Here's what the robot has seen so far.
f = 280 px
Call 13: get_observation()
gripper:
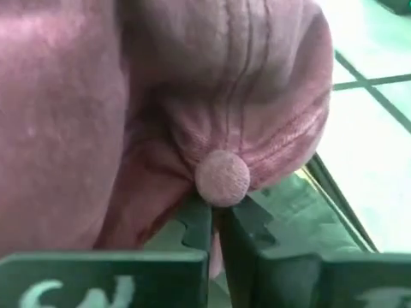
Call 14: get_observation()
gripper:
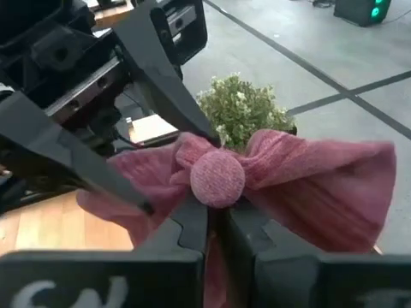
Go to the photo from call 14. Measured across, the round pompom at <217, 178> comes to 1.8cm.
